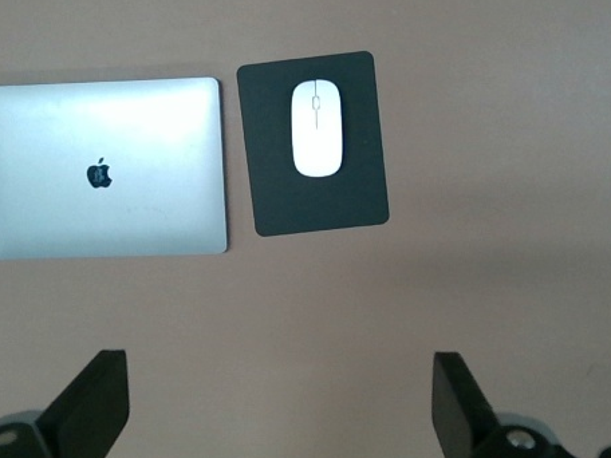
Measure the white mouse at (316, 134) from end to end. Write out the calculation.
Actual size ≈ 11.2 cm
Edges: (315, 81), (318, 176)
Size in the image = √((318 − 315)² + (176 − 81)²) = 95 px
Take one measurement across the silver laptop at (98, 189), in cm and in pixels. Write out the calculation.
Actual size ≈ 21.0 cm
Edges: (94, 83), (101, 256)
Size in the image = √((101 − 94)² + (256 − 83)²) = 173 px
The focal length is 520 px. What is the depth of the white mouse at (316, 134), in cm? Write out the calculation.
Distance from the camera = focal length × actual size / size in the image = 520 × 11.2 / 95 = 61.3 cm
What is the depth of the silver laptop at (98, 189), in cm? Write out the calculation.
Distance from the camera = focal length × actual size / size in the image = 520 × 21.0 / 173 = 63.1 cm
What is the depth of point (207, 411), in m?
0.66
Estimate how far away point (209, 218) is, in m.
0.63
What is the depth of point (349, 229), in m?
0.64
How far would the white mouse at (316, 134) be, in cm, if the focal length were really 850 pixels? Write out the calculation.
Distance from the camera = focal length × actual size / size in the image = 850 × 11.2 / 95 = 100.2 cm
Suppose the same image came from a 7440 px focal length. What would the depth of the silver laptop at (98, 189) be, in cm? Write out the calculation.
Distance from the camera = focal length × actual size / size in the image = 7440 × 21.0 / 173 = 903.1 cm
